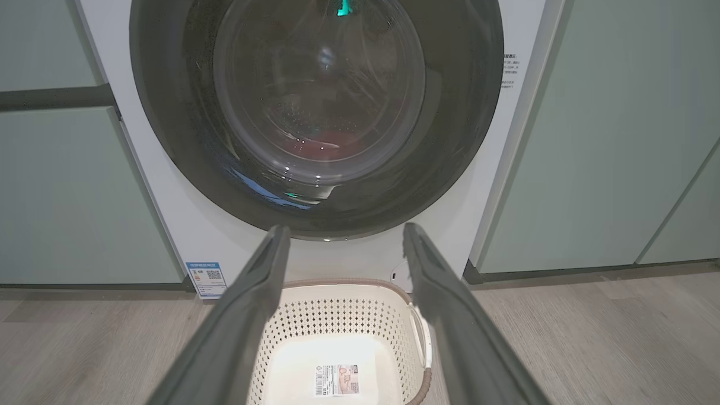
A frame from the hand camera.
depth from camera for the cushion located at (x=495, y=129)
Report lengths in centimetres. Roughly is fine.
no cushion in this image
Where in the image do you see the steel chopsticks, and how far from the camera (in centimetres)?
can't see any steel chopsticks
Give the pixel coordinates of the basket.
(x=338, y=295)
